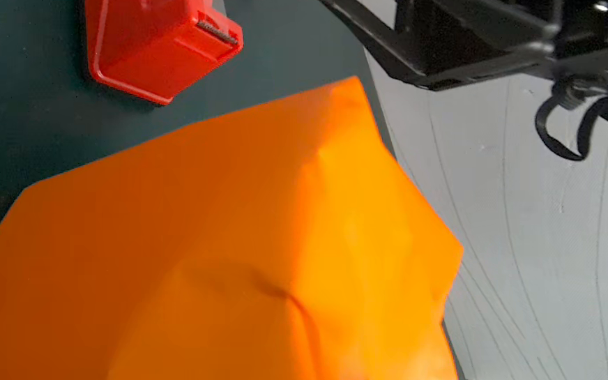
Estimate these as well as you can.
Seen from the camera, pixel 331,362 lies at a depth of 9.3 centimeters.
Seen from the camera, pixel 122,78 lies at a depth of 22.1 centimeters.
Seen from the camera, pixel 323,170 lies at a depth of 10.7 centimeters.
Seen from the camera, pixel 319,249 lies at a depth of 9.9 centimeters.
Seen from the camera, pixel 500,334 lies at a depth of 74.4 centimeters.
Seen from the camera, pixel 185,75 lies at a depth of 23.5 centimeters.
